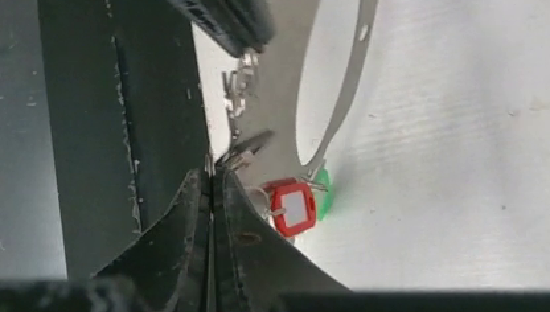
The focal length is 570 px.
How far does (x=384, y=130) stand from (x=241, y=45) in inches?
8.55

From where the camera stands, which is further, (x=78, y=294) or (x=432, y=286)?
(x=432, y=286)

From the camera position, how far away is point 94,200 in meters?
0.414

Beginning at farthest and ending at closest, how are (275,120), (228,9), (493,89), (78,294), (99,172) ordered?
(99,172)
(493,89)
(275,120)
(228,9)
(78,294)

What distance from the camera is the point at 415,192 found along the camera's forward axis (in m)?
0.359

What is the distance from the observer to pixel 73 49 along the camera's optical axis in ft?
1.376

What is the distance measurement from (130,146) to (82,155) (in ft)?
0.133

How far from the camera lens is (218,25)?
0.500ft

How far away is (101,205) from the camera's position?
0.412 metres

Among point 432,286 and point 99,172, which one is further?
point 99,172

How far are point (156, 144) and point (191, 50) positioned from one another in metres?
0.071

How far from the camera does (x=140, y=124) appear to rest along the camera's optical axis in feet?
1.331

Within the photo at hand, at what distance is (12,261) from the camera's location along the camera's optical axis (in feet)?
1.416

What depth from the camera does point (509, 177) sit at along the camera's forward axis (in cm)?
34.6

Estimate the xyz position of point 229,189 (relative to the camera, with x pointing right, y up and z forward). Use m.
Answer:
(-0.010, -0.007, 0.125)

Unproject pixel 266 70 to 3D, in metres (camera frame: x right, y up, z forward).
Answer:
(-0.003, 0.030, 0.202)

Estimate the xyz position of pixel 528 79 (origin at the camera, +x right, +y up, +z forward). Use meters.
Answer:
(0.146, 0.045, 0.344)

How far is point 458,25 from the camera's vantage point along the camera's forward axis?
0.353 meters

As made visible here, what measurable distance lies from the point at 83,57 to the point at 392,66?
0.225m

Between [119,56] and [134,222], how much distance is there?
0.401 ft

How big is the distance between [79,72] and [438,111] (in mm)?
256

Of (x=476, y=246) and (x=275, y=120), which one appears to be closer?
(x=275, y=120)

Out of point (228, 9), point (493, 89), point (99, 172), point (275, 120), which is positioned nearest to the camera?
point (228, 9)
